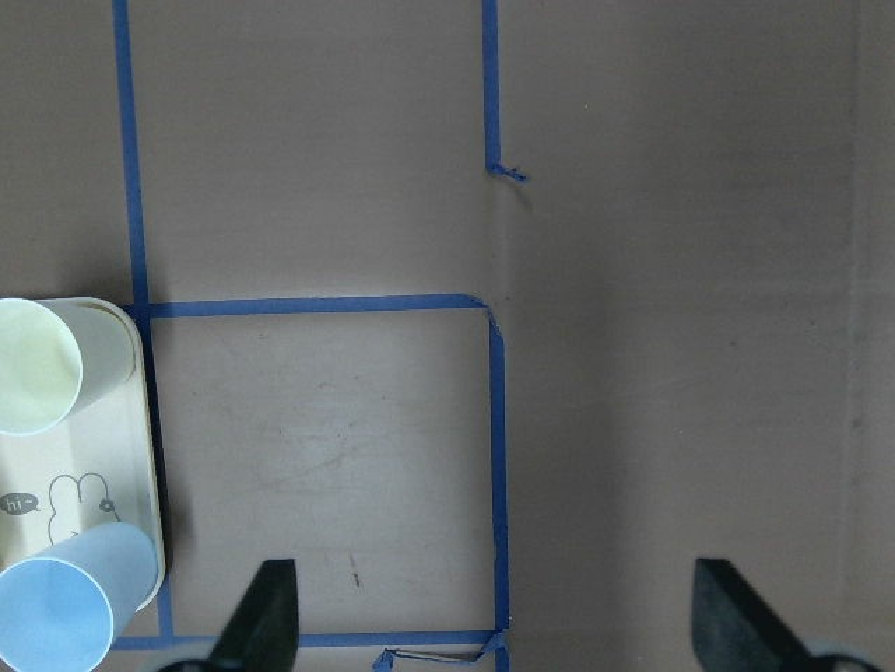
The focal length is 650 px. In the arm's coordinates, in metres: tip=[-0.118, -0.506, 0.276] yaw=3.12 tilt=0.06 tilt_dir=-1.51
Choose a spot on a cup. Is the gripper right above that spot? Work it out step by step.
Cup: at (70, 598)
Where the gripper would land: (475, 399)
Gap right in the image ≈ -0.272 m
Gap up in the image ≈ -0.123 m
Image right, in the arm's axes = (cos(yaw), sin(yaw)) = (cos(3.12), sin(3.12)) = (-1.000, 0.022)
Image up, in the arm's axes = (-sin(yaw), cos(yaw)) = (-0.022, -1.000)
Move = gap right × image right + gap up × image up = -0.272 × (-1.000, 0.022) + (-0.123) × (-0.022, -1.000) = (0.275, 0.117) m
Goal = tip + move = (-0.118, -0.506) + (0.275, 0.117) = (0.157, -0.389) m
Length of the move = √(0.275² + 0.117²) = 0.299 m
Lined up (within 0.02 m)? 0.299 ≥ 0.02, so no
